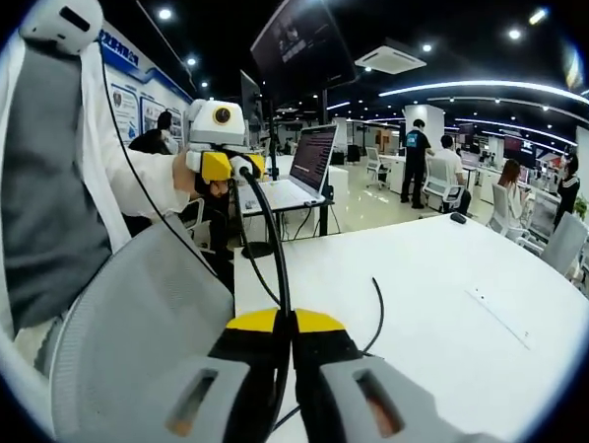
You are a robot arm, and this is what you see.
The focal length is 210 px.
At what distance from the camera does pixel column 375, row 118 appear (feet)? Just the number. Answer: 16.1
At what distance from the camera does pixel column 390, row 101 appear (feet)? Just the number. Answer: 15.5
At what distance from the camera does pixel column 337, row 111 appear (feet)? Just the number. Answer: 15.9
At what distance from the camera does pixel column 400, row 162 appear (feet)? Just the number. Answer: 11.7
